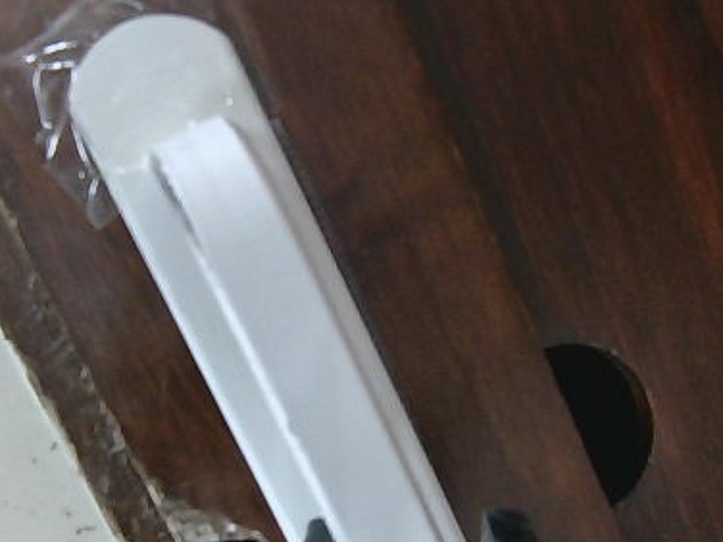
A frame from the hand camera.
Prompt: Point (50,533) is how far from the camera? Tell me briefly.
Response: 18.2 cm from the camera.

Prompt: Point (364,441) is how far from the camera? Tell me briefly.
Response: 14.4 cm from the camera.

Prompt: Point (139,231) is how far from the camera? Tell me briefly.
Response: 15.4 cm from the camera.

